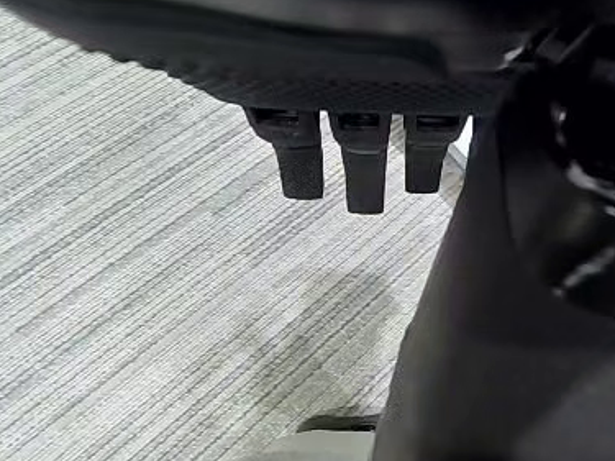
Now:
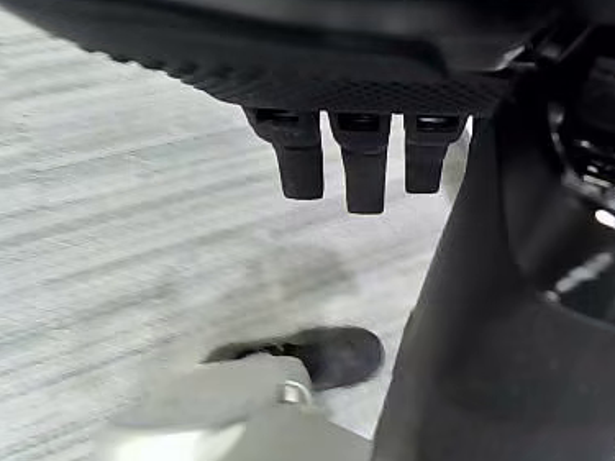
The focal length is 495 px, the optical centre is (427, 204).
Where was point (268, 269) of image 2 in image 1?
[225, 244]
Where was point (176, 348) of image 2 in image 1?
[165, 345]
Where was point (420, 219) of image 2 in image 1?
hidden
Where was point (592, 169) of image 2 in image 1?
on the gripper
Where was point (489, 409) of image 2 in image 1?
on the gripper
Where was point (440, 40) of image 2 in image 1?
on the gripper
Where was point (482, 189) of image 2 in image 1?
on the gripper
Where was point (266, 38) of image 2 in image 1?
on the gripper
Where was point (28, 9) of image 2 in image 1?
on the gripper
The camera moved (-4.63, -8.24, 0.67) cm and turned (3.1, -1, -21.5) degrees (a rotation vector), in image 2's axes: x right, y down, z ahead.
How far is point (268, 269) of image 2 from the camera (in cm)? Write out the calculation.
In image 1: (225, 244)
Lens distortion: small
Corrected for the turn = (225, 244) rotated by (-3.1, 1, 21.5) degrees = (229, 195)
Disparity in y = 195 − 269 = -74 px
Pixels from centre = 195 − 204 = -9 px
Depth = (focal length × move down − pixels from centre × move ahead) ÷ disparity = (495 × (-8.24) − (-9) × 0.67) ÷ (-74) = (-4078.8 − (-6.03)) ÷ (-74) = -4072.77 ÷ (-74) = 55.0 cm
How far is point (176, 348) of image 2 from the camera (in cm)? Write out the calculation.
In image 1: (165, 345)
Lens distortion: small
Corrected for the turn = (165, 345) rotated by (-3.1, 1, 21.5) degrees = (135, 267)
Disparity in y = 267 − 348 = -81 px
Pixels from centre = 267 − 204 = 63 px
Depth = (focal length × move down − pixels from centre × move ahead) ÷ disparity = (495 × (-8.24) − 63 × 0.67) ÷ (-81) = (-4078.8 − 42.21) ÷ (-81) = -4121.01 ÷ (-81) = 50.9 cm
